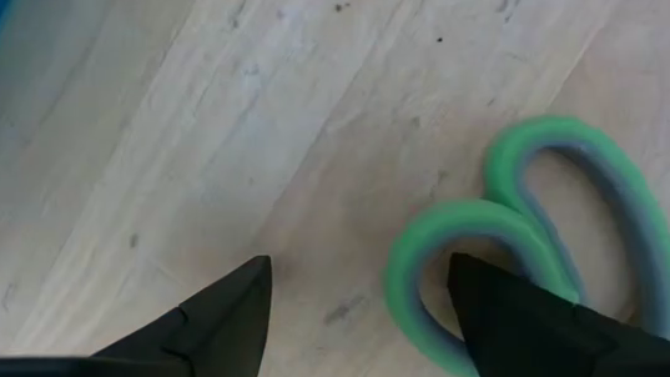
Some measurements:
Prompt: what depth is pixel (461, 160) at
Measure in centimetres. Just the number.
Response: 10.5

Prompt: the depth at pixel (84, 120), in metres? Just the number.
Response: 0.108

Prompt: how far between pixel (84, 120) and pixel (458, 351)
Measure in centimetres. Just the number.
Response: 11.6

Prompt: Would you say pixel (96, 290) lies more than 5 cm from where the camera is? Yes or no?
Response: yes

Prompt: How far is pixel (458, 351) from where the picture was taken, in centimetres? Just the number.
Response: 10.0

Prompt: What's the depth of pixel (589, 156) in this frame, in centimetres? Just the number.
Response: 10.1

